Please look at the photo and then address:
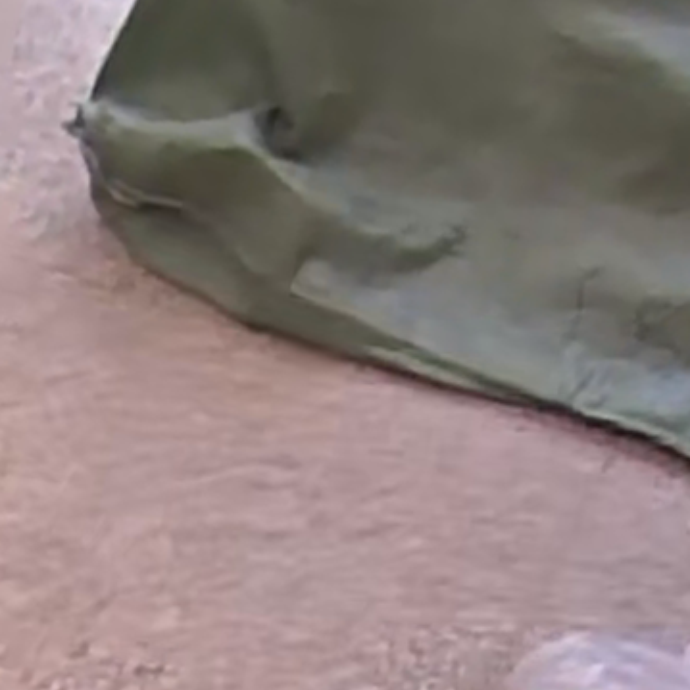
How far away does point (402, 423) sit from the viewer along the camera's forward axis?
1213 mm

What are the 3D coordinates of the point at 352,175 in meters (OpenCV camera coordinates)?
(0.007, -0.156, 1.345)

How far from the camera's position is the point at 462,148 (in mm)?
1340

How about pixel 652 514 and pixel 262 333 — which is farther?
pixel 262 333

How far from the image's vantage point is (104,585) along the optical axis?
112.0 centimetres

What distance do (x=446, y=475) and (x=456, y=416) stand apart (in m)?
0.062

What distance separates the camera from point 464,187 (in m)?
1.329

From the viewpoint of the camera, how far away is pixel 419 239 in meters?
1.326

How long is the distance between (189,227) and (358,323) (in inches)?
7.74

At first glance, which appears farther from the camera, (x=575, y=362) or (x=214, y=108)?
(x=214, y=108)

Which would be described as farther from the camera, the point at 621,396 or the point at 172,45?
the point at 172,45

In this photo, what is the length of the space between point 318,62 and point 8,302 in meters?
0.365

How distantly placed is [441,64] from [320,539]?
48.7 centimetres

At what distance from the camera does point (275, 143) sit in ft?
4.393

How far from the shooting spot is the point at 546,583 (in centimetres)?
108.7

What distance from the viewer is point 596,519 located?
1.123 meters

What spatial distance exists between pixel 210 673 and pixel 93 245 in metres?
0.500

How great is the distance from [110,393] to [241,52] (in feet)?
1.194

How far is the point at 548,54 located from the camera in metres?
1.329

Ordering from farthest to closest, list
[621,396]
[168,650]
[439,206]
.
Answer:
[439,206] → [621,396] → [168,650]

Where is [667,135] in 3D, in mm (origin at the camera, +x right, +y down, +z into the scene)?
(287, -187, 1278)

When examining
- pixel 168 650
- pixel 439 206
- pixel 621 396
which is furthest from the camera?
pixel 439 206

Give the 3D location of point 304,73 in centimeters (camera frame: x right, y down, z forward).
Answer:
(-3.8, -26.0, 139.8)
